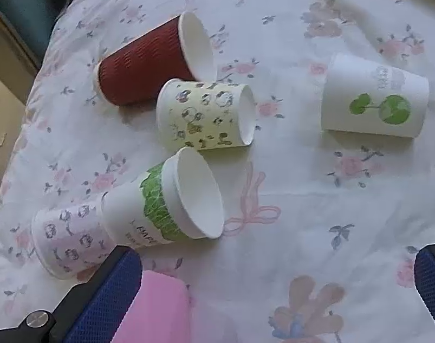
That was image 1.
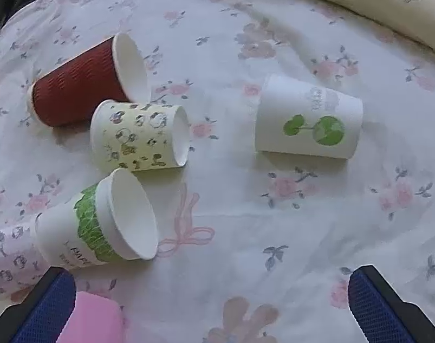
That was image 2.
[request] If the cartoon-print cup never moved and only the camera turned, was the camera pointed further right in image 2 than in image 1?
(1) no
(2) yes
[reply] (2) yes
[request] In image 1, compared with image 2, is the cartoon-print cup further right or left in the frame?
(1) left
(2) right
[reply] (2) right
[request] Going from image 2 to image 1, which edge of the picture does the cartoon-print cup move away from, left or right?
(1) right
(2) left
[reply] (2) left
